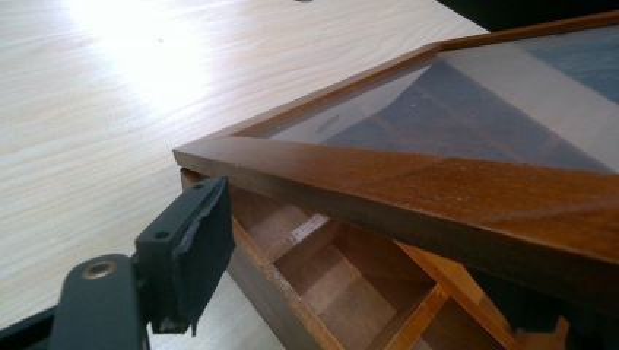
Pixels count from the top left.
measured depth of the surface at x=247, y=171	4 in
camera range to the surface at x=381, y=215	3 in
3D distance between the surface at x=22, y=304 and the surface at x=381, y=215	8 in
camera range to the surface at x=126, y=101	10 in
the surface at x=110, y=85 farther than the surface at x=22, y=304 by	4 in
